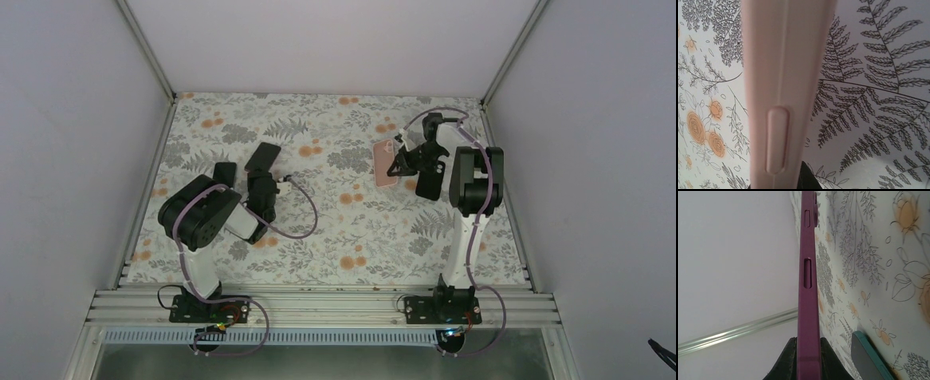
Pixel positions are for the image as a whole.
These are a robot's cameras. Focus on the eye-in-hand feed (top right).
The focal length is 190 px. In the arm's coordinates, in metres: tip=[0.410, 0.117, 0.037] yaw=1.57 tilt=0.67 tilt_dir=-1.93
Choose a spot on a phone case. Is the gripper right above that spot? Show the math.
Phone case: at (788, 74)
Going straight down, the gripper lands at: (812, 151)
Offset right in the picture ≈ 0.027 m (measured parallel to the ground, though from here the point appears left of the landing spot)
Offset up in the picture ≈ 0.052 m
Picture right, in the arm's axes = (cos(yaw), sin(yaw)) = (cos(1.57), sin(1.57)) = (0.001, 1.000)
Picture up, in the arm's axes = (-sin(yaw), cos(yaw)) = (-1.000, 0.001)
Move = offset right * picture right + offset up * picture up = 0.027 * (0.001, 1.000) + 0.052 * (-1.000, 0.001) = (-0.052, 0.027) m
Target = tip + move = (0.410, 0.117) + (-0.052, 0.027) = (0.358, 0.144) m
Distance to move = sqrt((-0.052)^2 + 0.027^2) = 0.059 m
Lined up (within 0.02 m)? 0.059 >= 0.02, so no
